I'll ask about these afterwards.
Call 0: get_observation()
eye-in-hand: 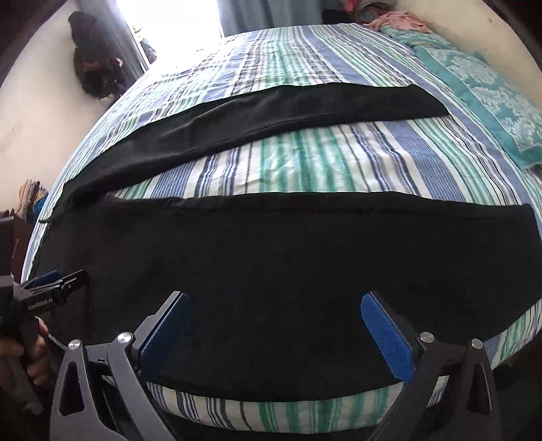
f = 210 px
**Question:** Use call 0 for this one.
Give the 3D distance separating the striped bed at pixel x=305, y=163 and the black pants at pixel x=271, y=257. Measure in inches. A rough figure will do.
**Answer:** 5 inches

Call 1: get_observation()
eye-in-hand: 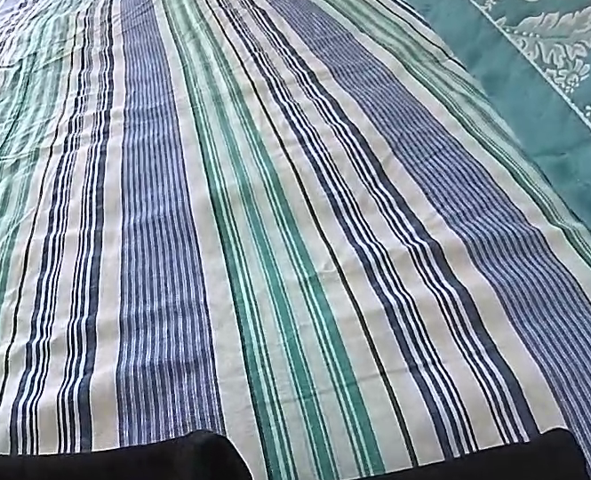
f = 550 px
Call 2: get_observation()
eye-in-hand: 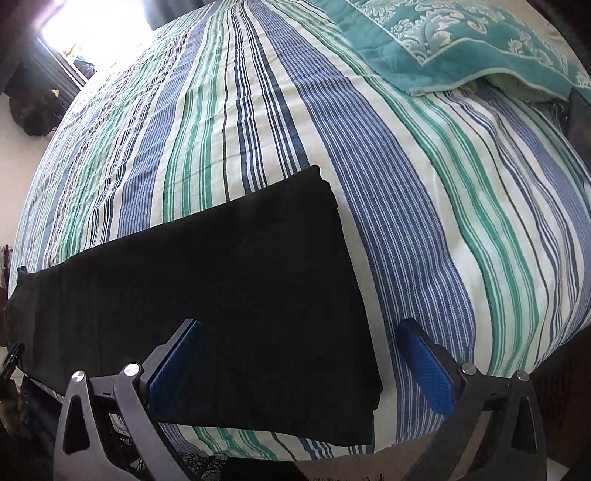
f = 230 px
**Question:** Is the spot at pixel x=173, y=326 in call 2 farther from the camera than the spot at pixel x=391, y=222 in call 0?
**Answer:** No

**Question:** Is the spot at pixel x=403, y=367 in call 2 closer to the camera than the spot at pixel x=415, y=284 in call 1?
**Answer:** Yes

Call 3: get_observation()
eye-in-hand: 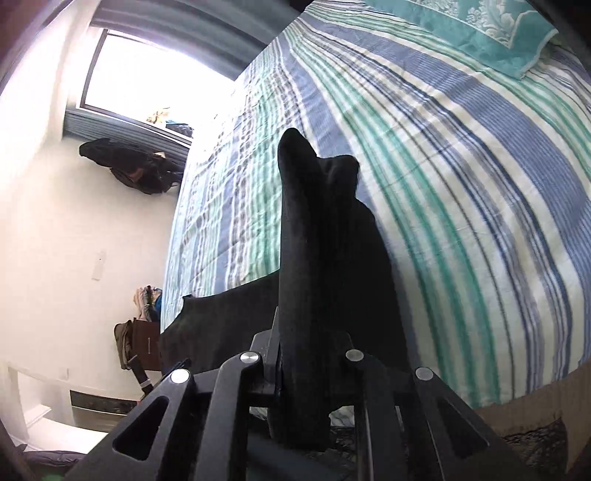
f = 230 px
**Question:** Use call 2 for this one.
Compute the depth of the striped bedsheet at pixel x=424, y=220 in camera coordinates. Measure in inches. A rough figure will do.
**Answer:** 5 inches

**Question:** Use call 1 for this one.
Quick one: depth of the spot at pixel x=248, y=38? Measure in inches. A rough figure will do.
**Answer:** 25 inches

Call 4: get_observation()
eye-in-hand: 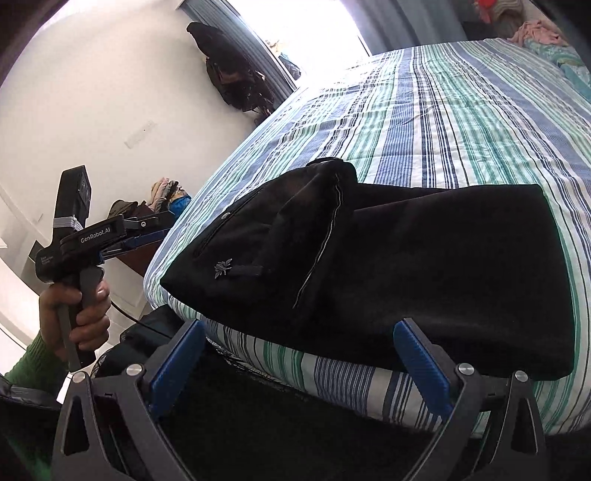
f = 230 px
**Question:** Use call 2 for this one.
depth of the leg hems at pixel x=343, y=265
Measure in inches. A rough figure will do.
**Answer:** 4 inches

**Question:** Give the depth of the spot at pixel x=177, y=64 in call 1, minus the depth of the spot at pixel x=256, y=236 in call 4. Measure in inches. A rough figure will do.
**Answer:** 16 inches

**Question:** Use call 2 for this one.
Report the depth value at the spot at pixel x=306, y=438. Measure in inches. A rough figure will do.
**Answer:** 4 inches

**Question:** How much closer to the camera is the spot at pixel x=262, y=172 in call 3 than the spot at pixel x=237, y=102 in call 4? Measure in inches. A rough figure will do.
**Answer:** 69 inches

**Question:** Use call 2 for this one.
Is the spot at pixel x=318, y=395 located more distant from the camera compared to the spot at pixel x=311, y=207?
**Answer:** No

